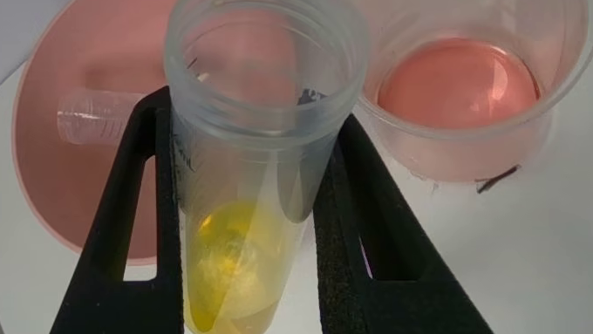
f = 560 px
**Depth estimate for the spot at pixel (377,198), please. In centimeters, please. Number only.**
10

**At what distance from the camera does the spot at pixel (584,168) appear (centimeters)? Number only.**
28

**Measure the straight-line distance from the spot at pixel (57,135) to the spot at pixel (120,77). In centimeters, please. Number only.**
5

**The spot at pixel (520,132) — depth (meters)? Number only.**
0.28

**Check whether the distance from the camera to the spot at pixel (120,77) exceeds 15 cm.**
yes

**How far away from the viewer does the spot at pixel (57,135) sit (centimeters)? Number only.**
29

